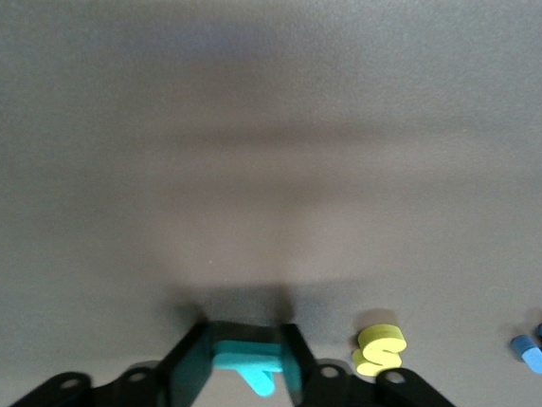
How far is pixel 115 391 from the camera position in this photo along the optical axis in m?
0.108

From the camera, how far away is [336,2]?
0.098 metres

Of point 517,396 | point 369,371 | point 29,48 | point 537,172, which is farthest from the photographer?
point 517,396

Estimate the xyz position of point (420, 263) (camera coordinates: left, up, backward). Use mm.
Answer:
(-59, -23, -144)

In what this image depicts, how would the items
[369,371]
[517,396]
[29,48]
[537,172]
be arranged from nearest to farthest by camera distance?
1. [29,48]
2. [537,172]
3. [369,371]
4. [517,396]

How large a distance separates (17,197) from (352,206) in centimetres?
11.1

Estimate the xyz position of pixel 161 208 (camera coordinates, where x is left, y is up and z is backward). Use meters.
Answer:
(0.037, -0.002, -0.123)

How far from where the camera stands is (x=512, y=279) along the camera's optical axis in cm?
15.2

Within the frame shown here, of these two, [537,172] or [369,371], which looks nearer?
[537,172]

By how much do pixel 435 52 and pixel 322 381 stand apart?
103 millimetres

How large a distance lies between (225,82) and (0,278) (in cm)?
10.8

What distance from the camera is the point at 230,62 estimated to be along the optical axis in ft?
0.338

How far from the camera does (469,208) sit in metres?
0.133

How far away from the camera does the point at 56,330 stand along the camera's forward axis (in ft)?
0.478

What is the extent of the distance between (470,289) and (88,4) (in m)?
0.168

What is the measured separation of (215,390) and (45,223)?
0.107m

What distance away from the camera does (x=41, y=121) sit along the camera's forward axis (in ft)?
0.350

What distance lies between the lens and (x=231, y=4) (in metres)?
0.096

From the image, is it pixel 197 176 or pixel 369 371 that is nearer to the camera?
pixel 197 176

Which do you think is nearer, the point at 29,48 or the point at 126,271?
the point at 29,48

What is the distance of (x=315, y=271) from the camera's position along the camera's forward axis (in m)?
0.142

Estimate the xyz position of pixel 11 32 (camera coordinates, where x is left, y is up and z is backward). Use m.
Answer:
(0.068, 0.045, -0.095)

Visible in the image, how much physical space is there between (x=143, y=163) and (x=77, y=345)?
3.51 inches
